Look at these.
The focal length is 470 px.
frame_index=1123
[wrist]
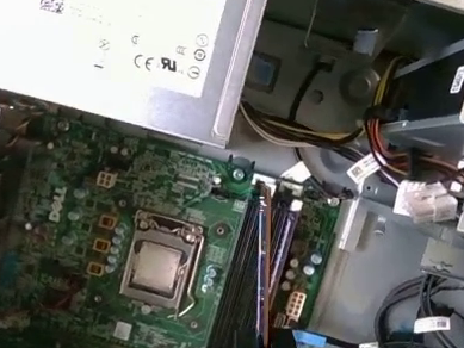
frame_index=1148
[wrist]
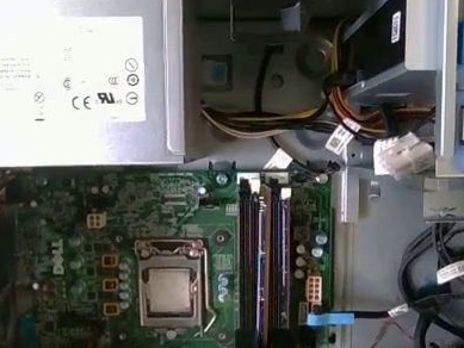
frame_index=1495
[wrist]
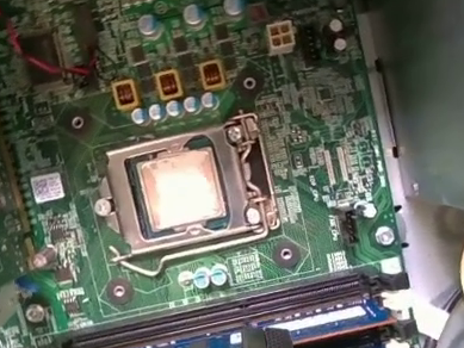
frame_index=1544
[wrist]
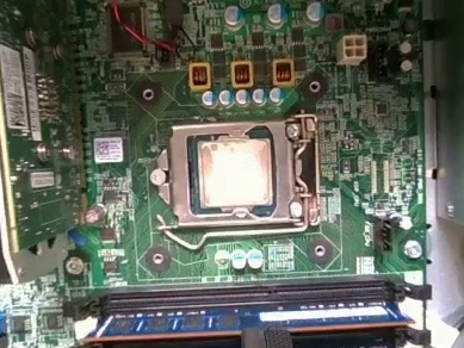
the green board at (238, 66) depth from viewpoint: 0.210 m
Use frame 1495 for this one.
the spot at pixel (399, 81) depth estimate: 0.198 m
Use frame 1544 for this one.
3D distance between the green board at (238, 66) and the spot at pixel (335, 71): 0.044 m
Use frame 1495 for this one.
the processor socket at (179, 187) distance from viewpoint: 0.198 m
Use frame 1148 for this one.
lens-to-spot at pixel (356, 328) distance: 0.365 m
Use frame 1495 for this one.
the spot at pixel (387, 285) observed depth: 0.190 m
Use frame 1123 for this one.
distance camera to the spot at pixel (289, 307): 0.341 m
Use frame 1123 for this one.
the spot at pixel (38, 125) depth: 0.335 m
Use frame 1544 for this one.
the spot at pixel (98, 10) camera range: 0.214 m
